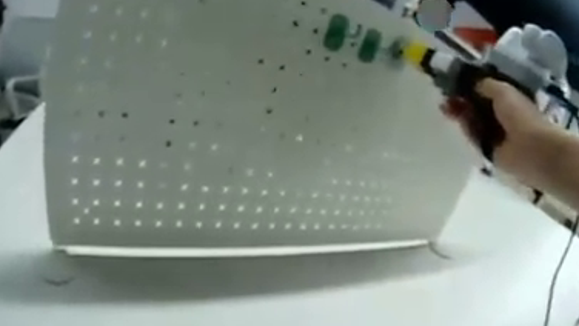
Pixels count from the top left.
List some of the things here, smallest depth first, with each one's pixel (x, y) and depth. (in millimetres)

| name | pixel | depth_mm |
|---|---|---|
| green block | [338, 28] | 336 |
| green block | [370, 46] | 366 |

